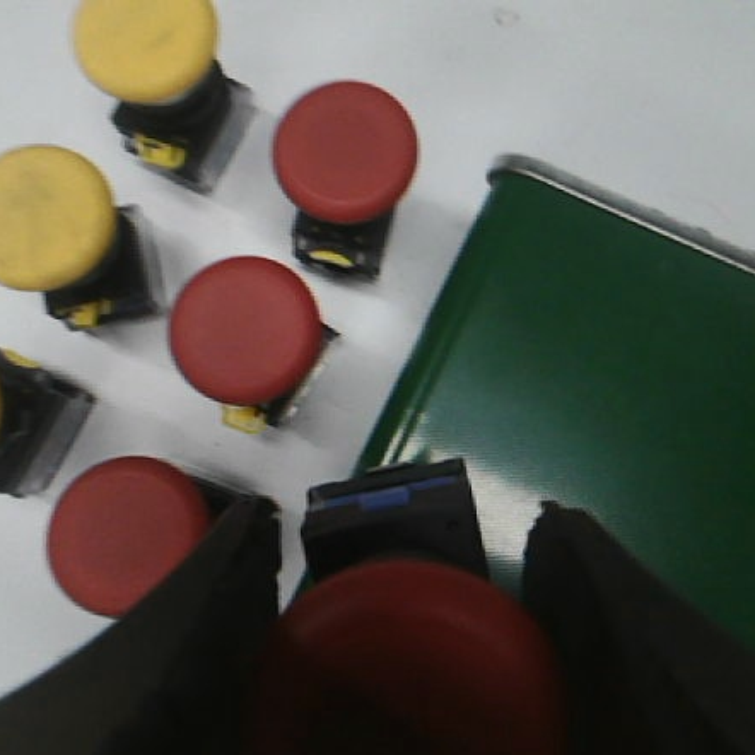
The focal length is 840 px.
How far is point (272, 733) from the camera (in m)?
0.10
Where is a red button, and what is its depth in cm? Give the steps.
Location: (344, 140)
Endpoints: (274, 152), (417, 152)
Size in the image = 417 - 274 = 143 px
Physical size ≈ 3.7 cm
Depth = focal length × physical size / size in the image = 840 × 3.7 / 143 = 21.7 cm
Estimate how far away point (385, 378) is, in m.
0.28
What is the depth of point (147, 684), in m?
0.07
